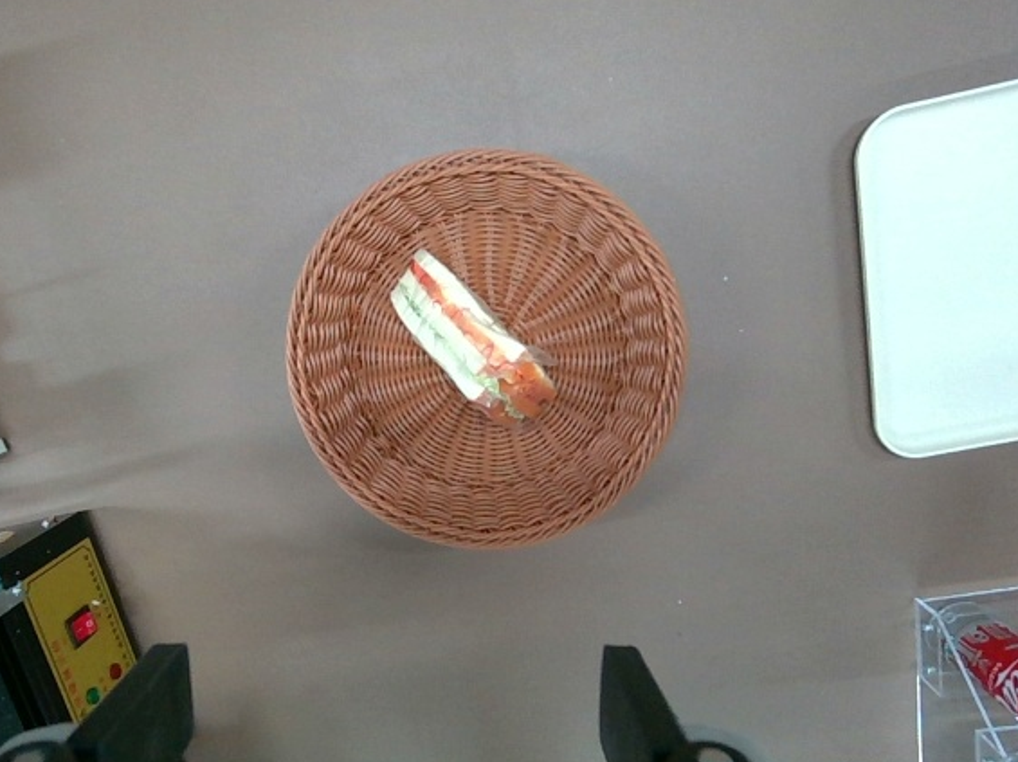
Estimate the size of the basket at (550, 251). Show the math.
True size ≈ 29.2 cm
Edges: (287, 348), (685, 348)
Size in the image = 685 − 287 = 398 px
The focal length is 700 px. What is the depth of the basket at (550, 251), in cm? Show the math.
Depth = focal length × true size / size in the image = 700 × 29.2 / 398 = 51.4 cm
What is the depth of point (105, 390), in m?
0.601
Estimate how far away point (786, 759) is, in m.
0.638
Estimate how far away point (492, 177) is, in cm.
49.4
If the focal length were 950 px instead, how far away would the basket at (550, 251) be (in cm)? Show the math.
Depth = focal length × true size / size in the image = 950 × 29.2 / 398 = 69.7 cm
